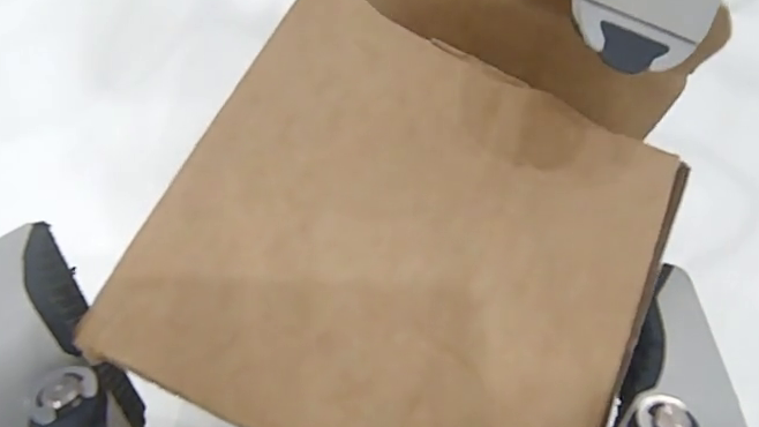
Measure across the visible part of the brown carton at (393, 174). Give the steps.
Real size ≈ 8.3 cm
Edge pixels: (232, 95), (647, 299)
Apparent size = √((647 − 232)² + (299 − 95)²) = 462 px
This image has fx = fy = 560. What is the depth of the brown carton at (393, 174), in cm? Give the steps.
Distance = focal length × real size ÷ apparent size = 560 × 8.3 ÷ 462 = 10.1 cm
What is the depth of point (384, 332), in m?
0.088
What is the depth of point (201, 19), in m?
0.198
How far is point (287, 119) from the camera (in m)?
0.100
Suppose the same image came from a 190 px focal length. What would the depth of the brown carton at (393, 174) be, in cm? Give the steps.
Distance = focal length × real size ÷ apparent size = 190 × 8.3 ÷ 462 = 3.4 cm
